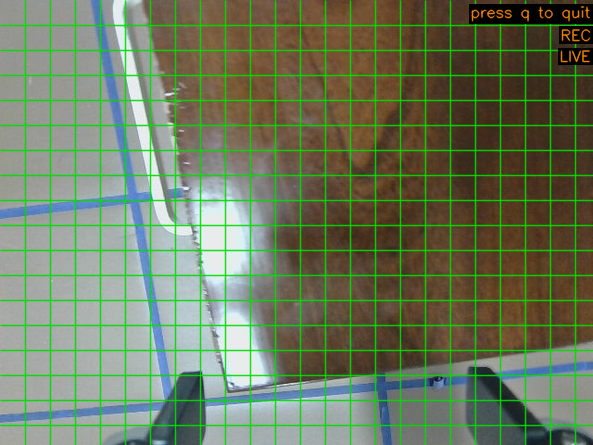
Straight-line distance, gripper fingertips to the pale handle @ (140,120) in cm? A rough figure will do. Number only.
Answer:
22
